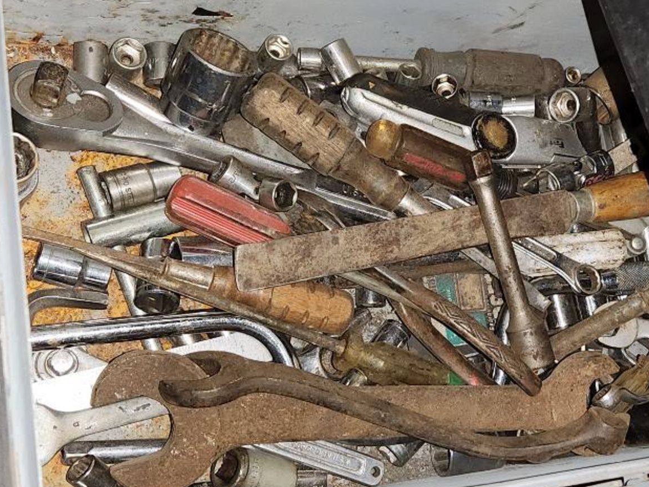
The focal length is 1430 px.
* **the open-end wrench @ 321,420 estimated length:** 286 millimetres.
